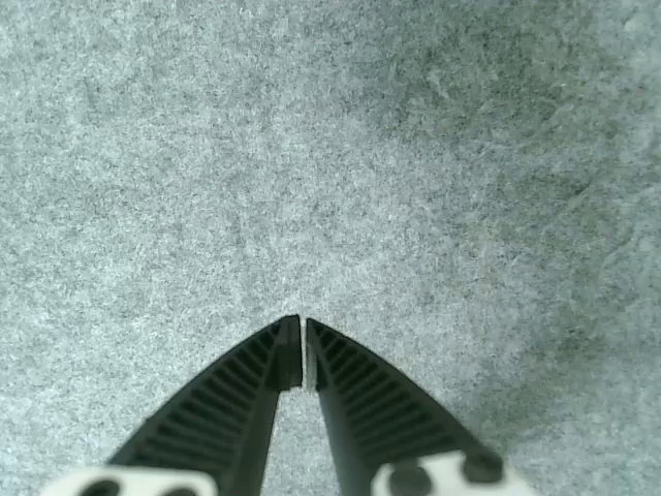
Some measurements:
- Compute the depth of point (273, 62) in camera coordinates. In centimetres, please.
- Estimated at 19.9 cm.
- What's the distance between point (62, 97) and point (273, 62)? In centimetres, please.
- roughly 9.4 cm
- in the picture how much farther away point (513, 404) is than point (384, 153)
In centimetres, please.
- Around 3.7 cm, I think.
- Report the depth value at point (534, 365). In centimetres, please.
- Depth: 24.0 cm.
